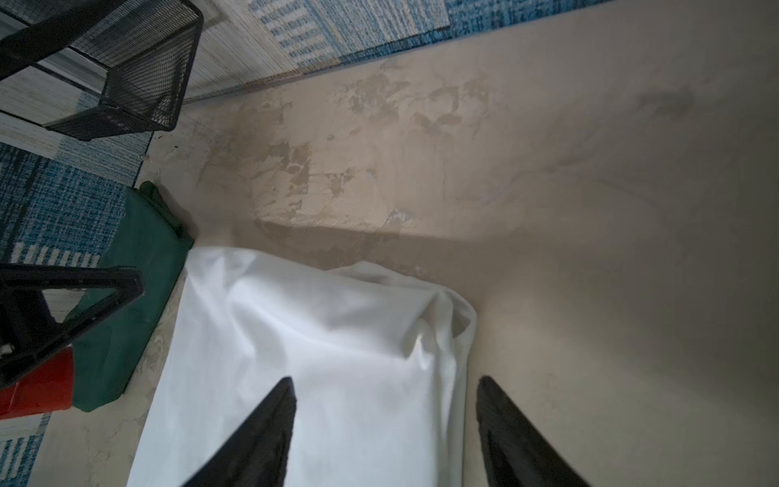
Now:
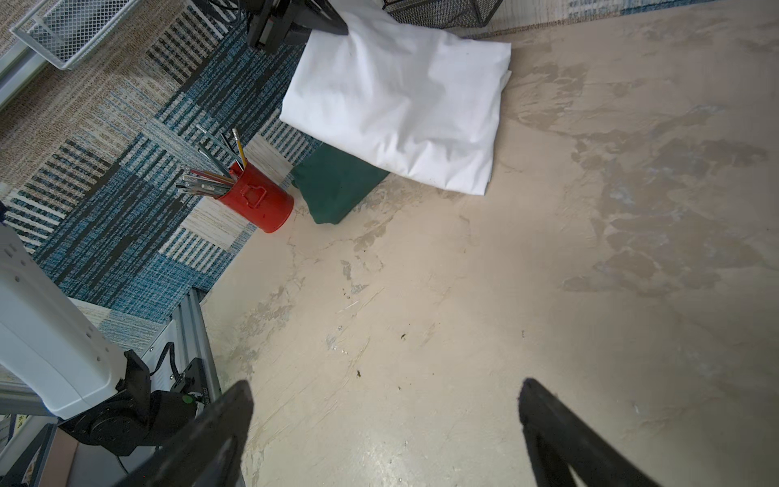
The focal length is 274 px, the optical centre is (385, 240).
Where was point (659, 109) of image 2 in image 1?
[365, 216]
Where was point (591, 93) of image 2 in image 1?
[315, 189]
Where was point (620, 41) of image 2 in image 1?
[333, 110]
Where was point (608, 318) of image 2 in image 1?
out of view
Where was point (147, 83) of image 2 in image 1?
out of view
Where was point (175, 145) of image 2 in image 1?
out of view
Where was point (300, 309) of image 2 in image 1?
out of view
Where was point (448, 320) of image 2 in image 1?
out of view
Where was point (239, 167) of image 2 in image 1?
out of view
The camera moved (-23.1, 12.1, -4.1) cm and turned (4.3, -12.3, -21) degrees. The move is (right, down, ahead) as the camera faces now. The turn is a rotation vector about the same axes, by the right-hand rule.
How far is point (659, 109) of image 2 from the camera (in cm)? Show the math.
Match in image 1: (365, 216)
Lens distortion: small, but non-square pixels can throw off triangulation
Depth by eye ≈ 26.5 cm
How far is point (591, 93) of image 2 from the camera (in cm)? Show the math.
Match in image 1: (315, 189)
Lens distortion: small, but non-square pixels can throw off triangulation
Depth by eye ≈ 31.4 cm
